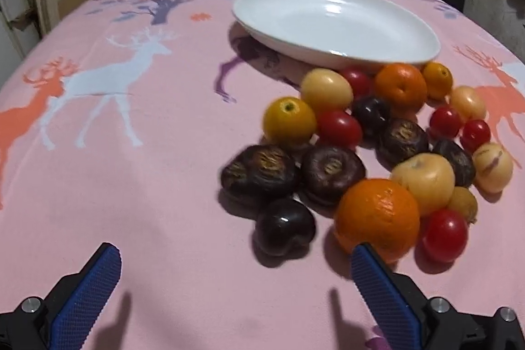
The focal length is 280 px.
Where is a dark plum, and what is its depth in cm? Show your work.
Pixel: (285, 226)
Endpoints: (256, 236), (314, 217)
Size in the image = √((314 − 256)² + (236 − 217)²) = 61 px
True size ≈ 3.1 cm
Depth = focal length × true size / size in the image = 280 × 3.1 / 61 = 14.2 cm
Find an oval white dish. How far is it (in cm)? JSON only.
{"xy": [336, 24], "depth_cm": 32.0}
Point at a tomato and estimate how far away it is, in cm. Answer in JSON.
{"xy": [445, 234], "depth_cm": 11.6}
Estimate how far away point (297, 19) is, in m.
0.330
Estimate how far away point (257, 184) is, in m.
0.153
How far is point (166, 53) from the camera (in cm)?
30.1
